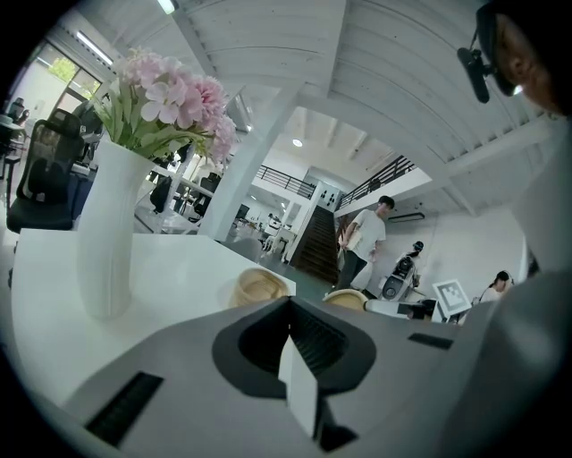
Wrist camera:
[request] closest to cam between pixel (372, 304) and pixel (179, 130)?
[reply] pixel (179, 130)
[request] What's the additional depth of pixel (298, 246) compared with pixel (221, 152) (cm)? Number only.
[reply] 294.4
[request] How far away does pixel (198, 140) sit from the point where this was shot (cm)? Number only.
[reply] 13.9
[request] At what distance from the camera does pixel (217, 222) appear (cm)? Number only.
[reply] 119.9
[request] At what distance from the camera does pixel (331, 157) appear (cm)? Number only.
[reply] 442.6
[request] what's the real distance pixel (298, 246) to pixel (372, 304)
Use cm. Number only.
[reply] 290.2
